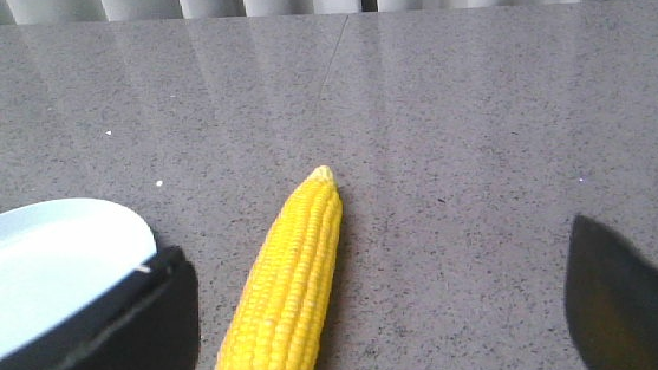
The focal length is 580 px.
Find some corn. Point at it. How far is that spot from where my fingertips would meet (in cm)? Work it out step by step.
Where the fingertips would meet: pixel (389, 284), depth ≈ 11.7 cm
Corn: pixel (268, 350), depth ≈ 28.7 cm
Forward = object depth - fingertip depth = 28.7 - 11.7 = 17.0 cm
Right of the fingertips ≈ -5.5 cm
Down from the fingertips ≈ 7.9 cm
Straight-line distance = sqrt(forward^2 + right^2 + down^2) = sqrt(17.0^2 + (-5.5)^2 + 7.9^2) = 19.5 cm
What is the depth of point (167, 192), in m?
0.472
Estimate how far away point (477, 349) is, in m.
0.329
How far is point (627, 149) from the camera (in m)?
0.465
